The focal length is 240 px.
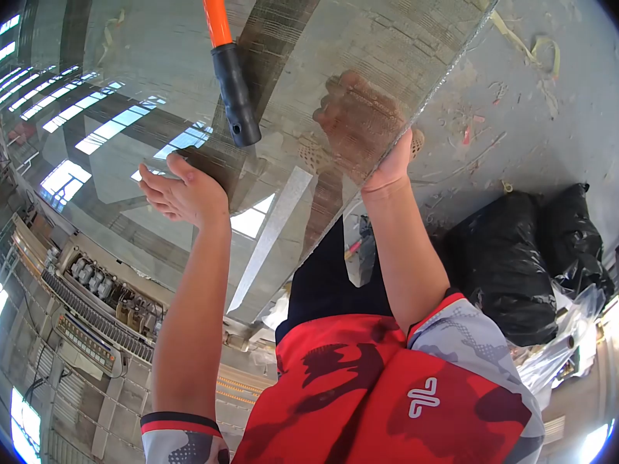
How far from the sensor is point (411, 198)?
27.1cm

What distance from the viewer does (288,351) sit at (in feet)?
1.554

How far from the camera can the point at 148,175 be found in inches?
11.47

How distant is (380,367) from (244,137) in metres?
0.314

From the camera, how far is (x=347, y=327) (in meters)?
0.436

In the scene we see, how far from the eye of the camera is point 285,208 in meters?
0.311

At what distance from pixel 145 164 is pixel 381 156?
0.338 m

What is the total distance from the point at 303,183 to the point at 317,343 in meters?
0.319

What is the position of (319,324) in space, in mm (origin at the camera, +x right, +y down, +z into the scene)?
(22, 194, 472)

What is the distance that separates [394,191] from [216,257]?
230mm

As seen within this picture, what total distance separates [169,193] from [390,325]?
1.479 feet

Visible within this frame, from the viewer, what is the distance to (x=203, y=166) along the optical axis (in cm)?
29.3

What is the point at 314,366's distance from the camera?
29.9cm

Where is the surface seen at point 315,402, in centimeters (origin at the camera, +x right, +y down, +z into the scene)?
(0.7, 19.4, 21.9)

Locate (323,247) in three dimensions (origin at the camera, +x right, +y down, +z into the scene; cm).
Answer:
(3.9, 4.3, 64.5)

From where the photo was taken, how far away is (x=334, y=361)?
0.294 m

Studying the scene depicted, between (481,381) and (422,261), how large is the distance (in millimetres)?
170

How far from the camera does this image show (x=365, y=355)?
0.296 m
